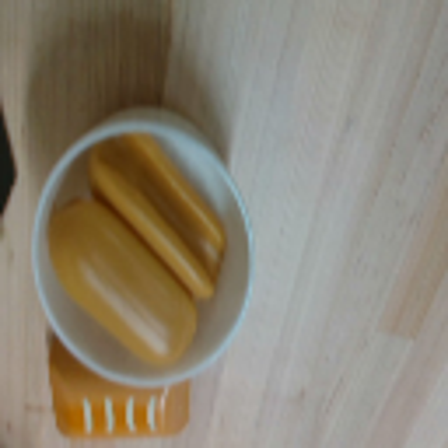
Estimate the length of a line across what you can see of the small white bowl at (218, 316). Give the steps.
Real size ≈ 11.2 cm
Edges: (33, 248), (250, 248)
Size in pixels = 250 − 33 = 217 px
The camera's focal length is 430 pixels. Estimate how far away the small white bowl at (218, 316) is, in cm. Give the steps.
Depth = focal length × real size ÷ size in pixels = 430 × 11.2 ÷ 217 = 22.2 cm
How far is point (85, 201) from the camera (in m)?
0.218
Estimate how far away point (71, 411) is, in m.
0.285
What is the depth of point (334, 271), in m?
0.287
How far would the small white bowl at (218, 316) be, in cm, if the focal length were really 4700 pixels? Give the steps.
Depth = focal length × real size ÷ size in pixels = 4700 × 11.2 ÷ 217 = 242.6 cm
